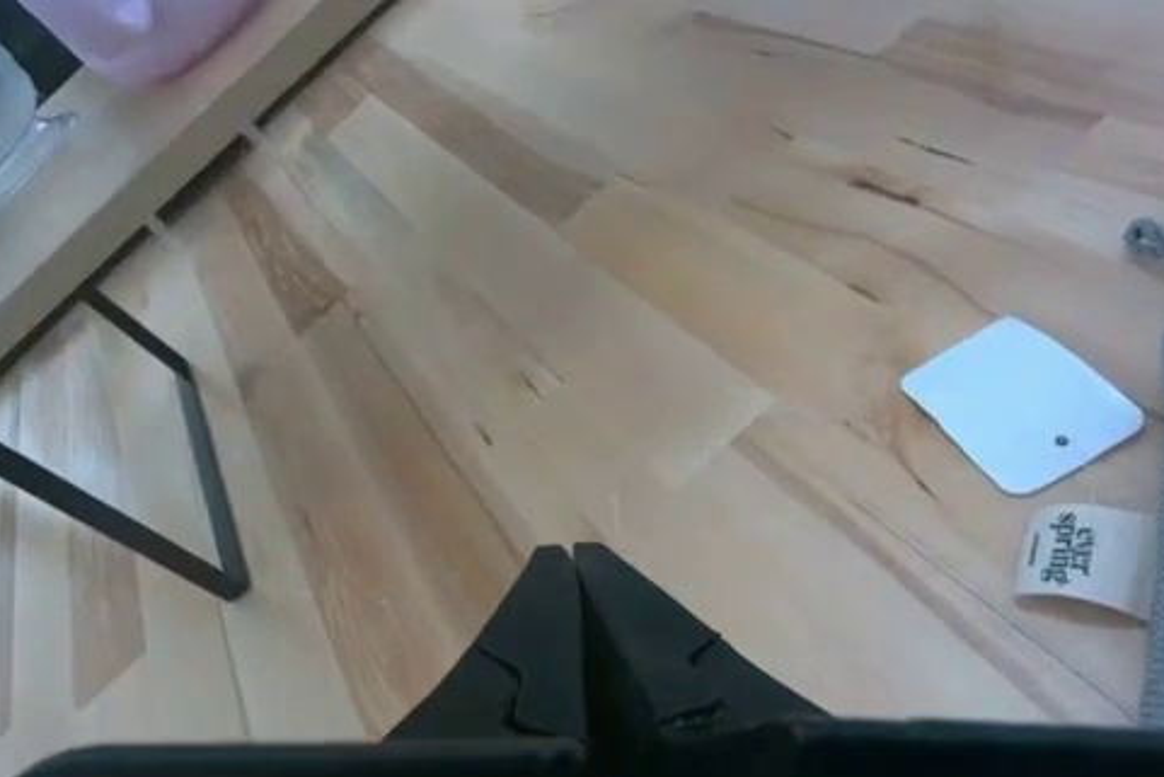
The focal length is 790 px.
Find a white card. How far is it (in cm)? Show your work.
Location: (1007, 390)
Edges: (964, 342), (1085, 463)
Apparent span = √((1085 - 964)² + (463 - 342)²) = 171 px
Real span ≈ 4.7 cm
Distance from the camera = focal length × real span / apparent span = 790 × 4.7 / 171 = 21.7 cm
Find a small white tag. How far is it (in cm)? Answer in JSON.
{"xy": [1090, 543], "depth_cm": 17.7}
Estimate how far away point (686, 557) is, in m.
0.236
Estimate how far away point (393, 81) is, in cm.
54.7
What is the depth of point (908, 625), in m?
0.194
